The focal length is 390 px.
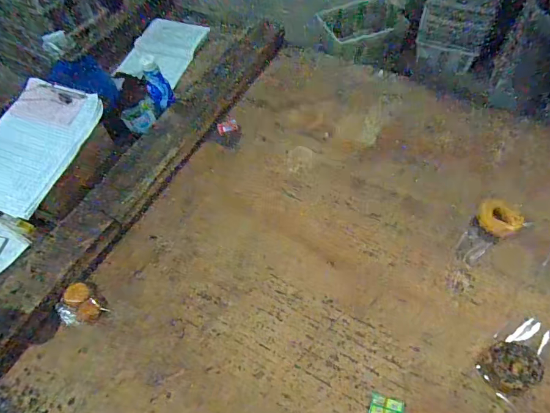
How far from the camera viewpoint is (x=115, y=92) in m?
1.03

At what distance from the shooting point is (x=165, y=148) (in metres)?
0.98

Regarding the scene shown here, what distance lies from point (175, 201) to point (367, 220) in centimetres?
45.2

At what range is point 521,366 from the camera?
683 mm

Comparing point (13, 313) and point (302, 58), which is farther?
point (302, 58)

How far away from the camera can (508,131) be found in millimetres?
954

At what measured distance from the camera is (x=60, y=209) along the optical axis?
0.79 m

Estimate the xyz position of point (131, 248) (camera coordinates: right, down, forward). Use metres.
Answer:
(-0.319, 0.093, 0.858)

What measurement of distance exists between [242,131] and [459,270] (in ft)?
2.09

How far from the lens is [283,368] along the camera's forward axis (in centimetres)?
70.9

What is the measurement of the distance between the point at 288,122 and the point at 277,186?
221 millimetres

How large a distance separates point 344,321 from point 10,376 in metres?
0.62

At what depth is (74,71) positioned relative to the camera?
1.00m

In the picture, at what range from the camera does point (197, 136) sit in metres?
1.03

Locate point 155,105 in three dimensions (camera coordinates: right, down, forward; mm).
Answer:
(-317, -267, 1024)

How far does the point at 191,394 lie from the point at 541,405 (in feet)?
1.98

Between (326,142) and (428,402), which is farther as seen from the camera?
(326,142)

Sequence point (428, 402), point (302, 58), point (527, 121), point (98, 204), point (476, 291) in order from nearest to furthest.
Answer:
point (428, 402) < point (476, 291) < point (98, 204) < point (527, 121) < point (302, 58)

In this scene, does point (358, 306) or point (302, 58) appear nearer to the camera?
point (358, 306)

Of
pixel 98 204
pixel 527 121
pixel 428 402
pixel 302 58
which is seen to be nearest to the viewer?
pixel 428 402

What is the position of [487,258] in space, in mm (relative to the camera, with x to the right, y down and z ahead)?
(433, 106, 785)

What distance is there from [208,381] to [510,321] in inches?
22.50

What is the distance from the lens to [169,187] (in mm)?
940
